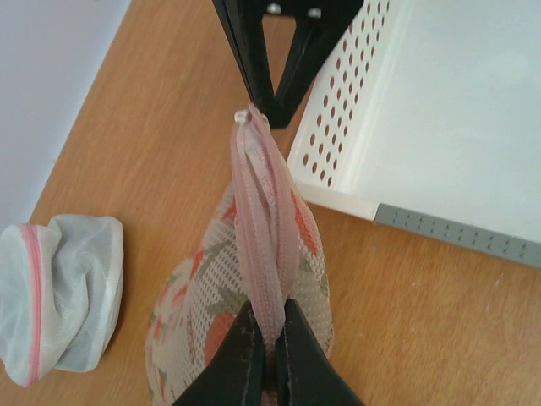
point (308, 55) z-depth	17.1 centimetres.
laundry bag position in the image	(254, 279)
front-most of point (88, 154), point (494, 263)	Point (494, 263).
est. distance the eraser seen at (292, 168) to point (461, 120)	No eraser visible.
